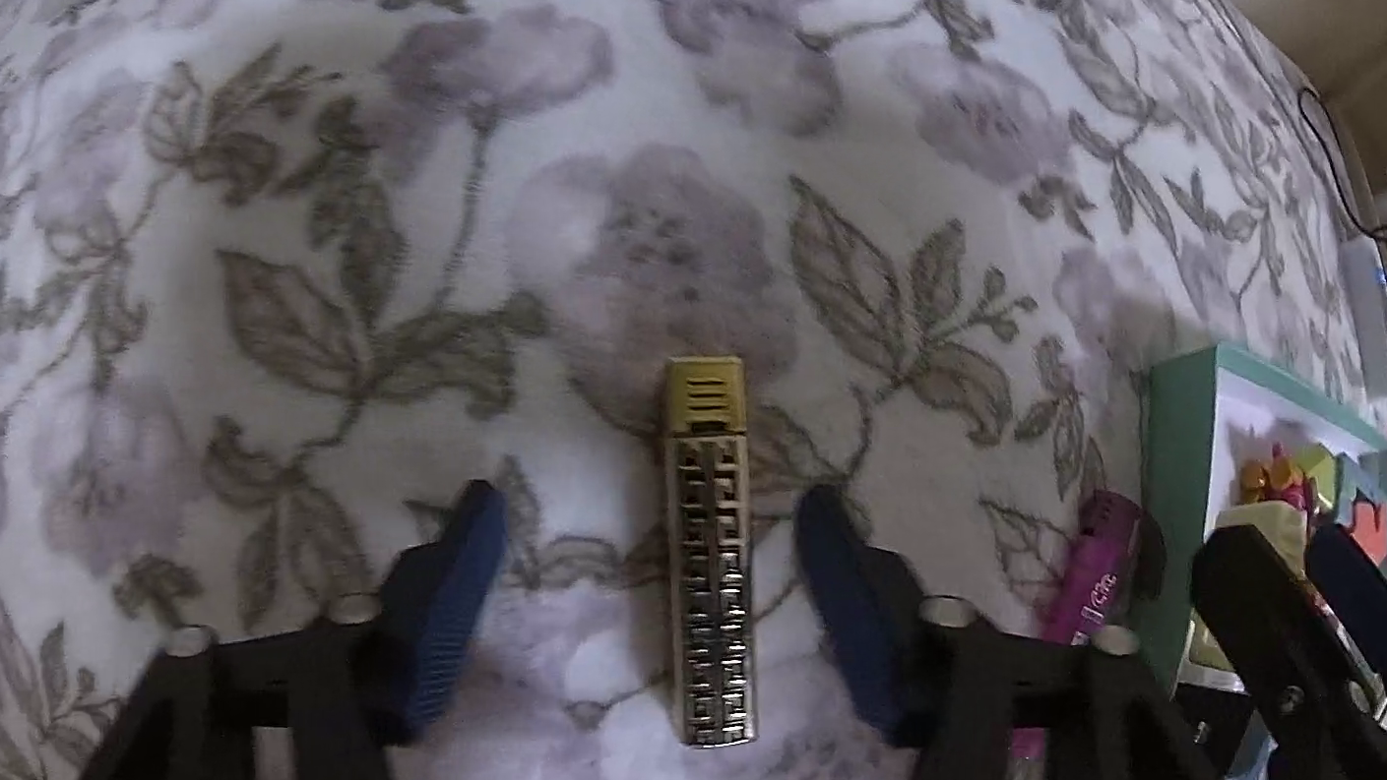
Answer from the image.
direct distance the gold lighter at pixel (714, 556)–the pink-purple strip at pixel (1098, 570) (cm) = 11
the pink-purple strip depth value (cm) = 12
